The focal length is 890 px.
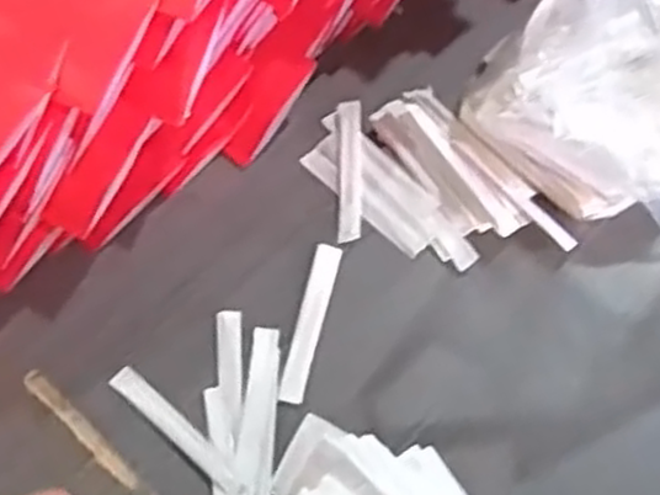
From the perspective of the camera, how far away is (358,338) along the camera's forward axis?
485 millimetres

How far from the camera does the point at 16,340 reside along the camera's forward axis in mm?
488

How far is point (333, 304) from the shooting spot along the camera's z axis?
1.621 ft

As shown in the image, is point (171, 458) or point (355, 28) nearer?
point (171, 458)

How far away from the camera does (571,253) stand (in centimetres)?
50.4

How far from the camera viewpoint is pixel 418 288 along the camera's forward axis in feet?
1.630

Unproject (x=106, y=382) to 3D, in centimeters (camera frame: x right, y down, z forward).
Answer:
(-11.8, 7.1, 47.6)

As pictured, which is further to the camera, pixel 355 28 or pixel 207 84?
pixel 355 28

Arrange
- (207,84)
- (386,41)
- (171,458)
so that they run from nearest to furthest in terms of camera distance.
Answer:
(171,458) < (207,84) < (386,41)

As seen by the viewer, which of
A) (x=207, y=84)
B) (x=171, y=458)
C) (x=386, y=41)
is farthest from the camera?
(x=386, y=41)

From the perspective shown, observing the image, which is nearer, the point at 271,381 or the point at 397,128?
the point at 271,381

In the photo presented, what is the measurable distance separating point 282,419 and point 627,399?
0.598 ft

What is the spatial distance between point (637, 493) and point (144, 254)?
0.961 ft

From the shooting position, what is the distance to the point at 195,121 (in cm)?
51.4

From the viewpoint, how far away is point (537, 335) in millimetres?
483

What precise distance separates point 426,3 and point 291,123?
130 mm

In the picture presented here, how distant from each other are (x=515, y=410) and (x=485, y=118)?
15.8cm

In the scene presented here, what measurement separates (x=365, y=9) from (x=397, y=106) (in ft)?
0.227

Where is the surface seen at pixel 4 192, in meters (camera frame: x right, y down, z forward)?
(-0.163, -0.027, 0.451)

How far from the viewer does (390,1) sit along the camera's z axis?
1.817ft

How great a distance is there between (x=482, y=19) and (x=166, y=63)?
0.724 ft

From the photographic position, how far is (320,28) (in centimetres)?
53.7

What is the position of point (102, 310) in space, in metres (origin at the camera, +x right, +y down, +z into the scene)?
(-0.125, 0.035, 0.496)
